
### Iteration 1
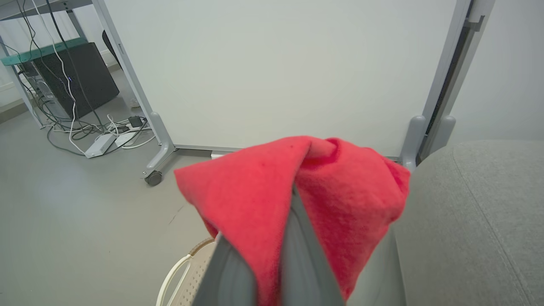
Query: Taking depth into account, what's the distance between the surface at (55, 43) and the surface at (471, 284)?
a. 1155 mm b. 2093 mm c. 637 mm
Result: b
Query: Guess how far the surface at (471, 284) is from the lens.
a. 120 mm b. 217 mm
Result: b

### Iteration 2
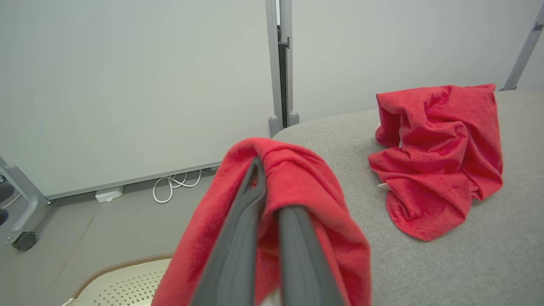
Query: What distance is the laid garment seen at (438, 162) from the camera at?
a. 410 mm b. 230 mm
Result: b
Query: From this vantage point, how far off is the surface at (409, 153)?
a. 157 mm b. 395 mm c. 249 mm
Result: c
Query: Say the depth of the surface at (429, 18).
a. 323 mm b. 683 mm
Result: b
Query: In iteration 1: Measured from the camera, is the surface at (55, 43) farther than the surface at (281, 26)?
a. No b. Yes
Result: b
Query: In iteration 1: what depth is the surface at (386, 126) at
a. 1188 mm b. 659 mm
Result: b
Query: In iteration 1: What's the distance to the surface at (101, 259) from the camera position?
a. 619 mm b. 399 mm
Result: a
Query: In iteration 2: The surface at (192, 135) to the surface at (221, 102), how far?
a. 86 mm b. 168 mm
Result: b
